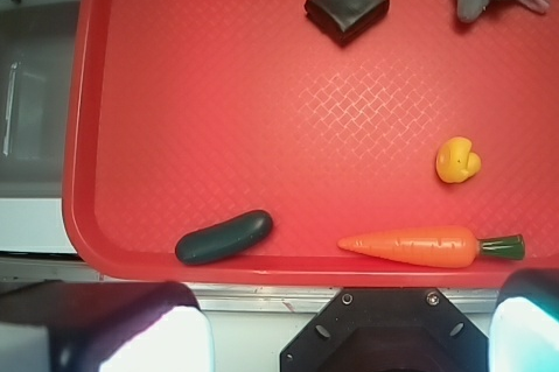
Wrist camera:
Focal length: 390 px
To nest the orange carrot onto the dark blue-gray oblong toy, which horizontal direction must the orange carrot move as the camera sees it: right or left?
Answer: left
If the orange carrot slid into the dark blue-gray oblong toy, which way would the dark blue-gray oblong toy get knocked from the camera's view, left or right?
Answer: left
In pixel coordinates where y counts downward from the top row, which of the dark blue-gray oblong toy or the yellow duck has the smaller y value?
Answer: the yellow duck
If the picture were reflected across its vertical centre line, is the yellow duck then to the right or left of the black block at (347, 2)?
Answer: left
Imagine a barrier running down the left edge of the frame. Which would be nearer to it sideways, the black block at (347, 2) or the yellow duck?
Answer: the black block
